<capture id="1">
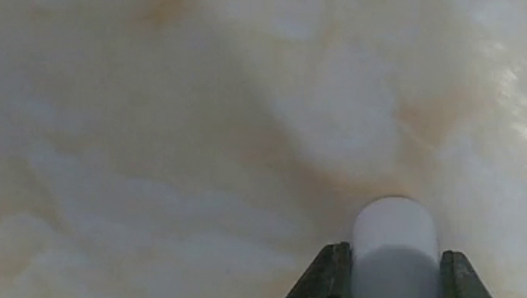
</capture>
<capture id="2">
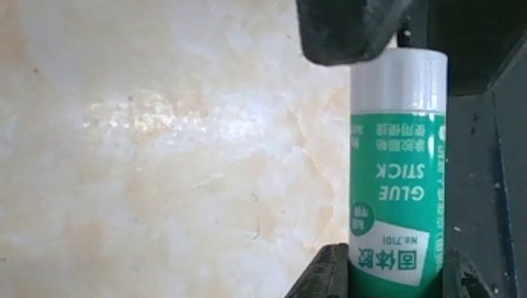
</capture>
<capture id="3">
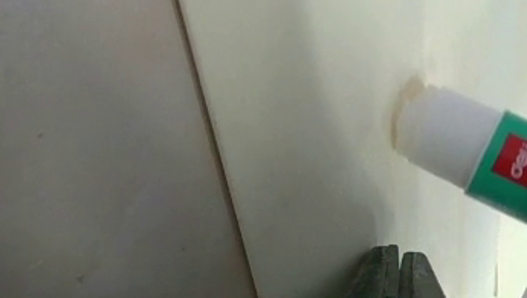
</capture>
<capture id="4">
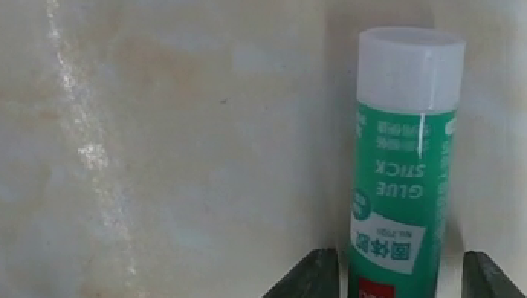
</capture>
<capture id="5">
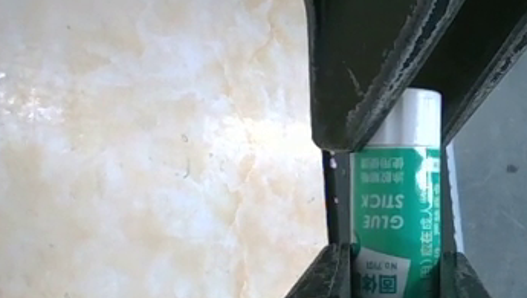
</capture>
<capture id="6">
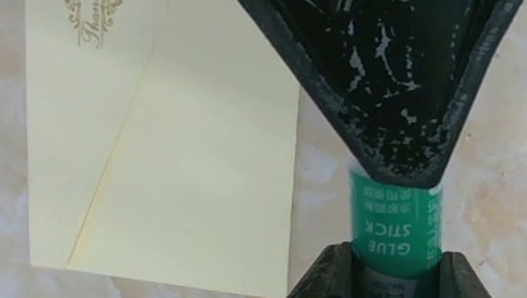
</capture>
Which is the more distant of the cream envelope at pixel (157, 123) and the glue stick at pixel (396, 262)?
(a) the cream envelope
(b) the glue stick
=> a
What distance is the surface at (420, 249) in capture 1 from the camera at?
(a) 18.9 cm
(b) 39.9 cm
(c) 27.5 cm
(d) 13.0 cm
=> d
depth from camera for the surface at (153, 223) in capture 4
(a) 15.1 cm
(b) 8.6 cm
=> a
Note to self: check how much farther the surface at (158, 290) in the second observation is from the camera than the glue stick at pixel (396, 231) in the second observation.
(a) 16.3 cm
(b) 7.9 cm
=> a
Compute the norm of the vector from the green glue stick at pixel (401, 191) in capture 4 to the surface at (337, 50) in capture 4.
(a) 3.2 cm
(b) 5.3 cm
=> a
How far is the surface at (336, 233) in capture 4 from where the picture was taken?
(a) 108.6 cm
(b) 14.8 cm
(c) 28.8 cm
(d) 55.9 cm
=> b
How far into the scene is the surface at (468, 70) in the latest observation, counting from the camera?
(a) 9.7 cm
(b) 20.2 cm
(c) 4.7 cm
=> a
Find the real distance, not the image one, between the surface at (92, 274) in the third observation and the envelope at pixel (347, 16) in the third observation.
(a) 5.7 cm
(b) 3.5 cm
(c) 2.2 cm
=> a
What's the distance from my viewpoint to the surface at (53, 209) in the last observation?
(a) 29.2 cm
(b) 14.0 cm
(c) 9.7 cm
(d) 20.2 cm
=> a
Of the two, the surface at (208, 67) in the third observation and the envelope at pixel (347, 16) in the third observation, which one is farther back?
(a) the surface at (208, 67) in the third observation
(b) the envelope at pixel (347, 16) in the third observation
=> b
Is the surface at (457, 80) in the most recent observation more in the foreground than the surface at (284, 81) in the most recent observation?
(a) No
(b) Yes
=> b
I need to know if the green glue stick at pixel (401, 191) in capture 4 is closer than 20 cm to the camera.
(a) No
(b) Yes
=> b
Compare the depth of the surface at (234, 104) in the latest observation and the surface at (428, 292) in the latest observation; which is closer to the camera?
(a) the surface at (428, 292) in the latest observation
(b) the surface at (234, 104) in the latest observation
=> a
